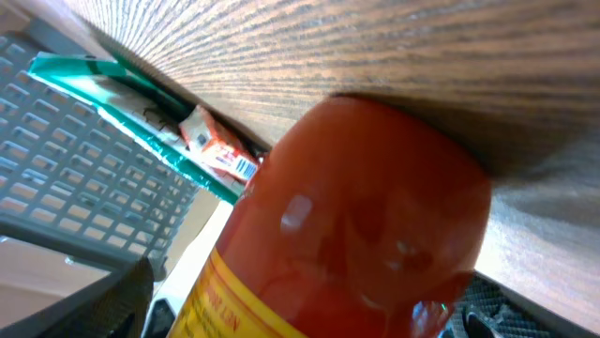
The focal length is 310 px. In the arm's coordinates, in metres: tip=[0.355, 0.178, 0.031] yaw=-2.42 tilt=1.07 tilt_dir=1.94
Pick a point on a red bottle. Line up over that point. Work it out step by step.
Red bottle: at (342, 258)
Where the gripper would land: (375, 150)
Error right in the image ≈ 0.002 m
Error up in the image ≈ 0.034 m (as if seen from straight overhead; perspective puts the point's pixel below the landing spot)
Image right, in the arm's axes = (cos(yaw), sin(yaw)) = (cos(-2.42), sin(-2.42)) = (-0.751, -0.661)
Image up, in the arm's axes = (-sin(yaw), cos(yaw)) = (0.661, -0.751)
Move = error right × image right + error up × image up = 0.002 × (-0.751, -0.661) + 0.034 × (0.661, -0.751) = (0.021, -0.027) m
New position = tip + move = (0.355, 0.178) + (0.021, -0.027) = (0.376, 0.151) m
Distance to move = √(0.021² + (-0.027)²) = 0.034 m
Lined up before moving (within 0.02 m)? 0.034 ≥ 0.02, so no
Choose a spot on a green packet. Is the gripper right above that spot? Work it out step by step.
Green packet: at (92, 79)
Where the gripper would land: (375, 150)
Error right in the image ≈ -0.214 m
Error up in the image ≈ -0.130 m (as if seen from straight overhead; perspective puts the point's pixel above the landing spot)
Image right, in the arm's axes = (cos(yaw), sin(yaw)) = (cos(-2.42), sin(-2.42)) = (-0.751, -0.661)
Image up, in the arm's axes = (-sin(yaw), cos(yaw)) = (0.661, -0.751)
Move = error right × image right + error up × image up = -0.214 × (-0.751, -0.661) + (-0.130) × (0.661, -0.751) = (0.075, 0.239) m
New position = tip + move = (0.355, 0.178) + (0.075, 0.239) = (0.430, 0.417) m
Distance to move = √(0.075² + 0.239²) = 0.250 m
Lined up (within 0.02 m)? 0.250 ≥ 0.02, so no
